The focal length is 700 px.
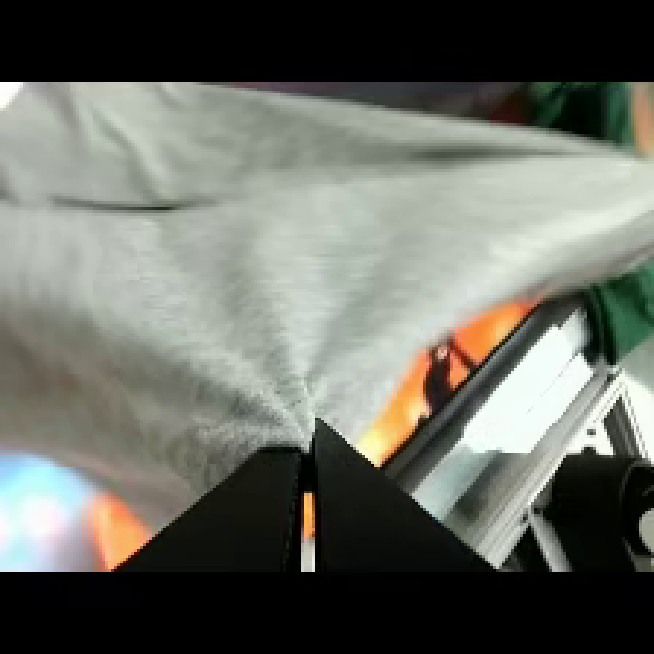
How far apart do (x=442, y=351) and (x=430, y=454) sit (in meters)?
0.095

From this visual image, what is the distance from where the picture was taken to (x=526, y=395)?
710 mm

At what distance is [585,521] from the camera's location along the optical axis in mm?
668

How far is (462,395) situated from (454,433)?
0.038 meters

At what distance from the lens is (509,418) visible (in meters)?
0.690

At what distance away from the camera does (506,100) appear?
0.686 metres

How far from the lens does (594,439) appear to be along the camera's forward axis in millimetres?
753

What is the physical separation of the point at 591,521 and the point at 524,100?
41.7 cm

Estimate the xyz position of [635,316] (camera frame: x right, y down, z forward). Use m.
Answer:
(0.380, -0.025, 0.807)

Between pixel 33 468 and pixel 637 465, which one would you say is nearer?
pixel 33 468

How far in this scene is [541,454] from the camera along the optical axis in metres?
0.716

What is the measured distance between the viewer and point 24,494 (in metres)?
0.398

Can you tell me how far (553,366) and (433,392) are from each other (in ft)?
0.598

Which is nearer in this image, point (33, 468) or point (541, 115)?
point (33, 468)

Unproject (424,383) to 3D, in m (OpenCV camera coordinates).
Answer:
(0.108, 0.041, 0.630)

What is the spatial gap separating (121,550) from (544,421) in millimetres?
475

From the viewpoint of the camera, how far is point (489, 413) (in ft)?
2.195

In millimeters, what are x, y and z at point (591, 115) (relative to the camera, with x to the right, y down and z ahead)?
(282, -220, 690)

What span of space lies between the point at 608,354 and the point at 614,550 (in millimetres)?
238

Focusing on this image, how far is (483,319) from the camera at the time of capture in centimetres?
68.4
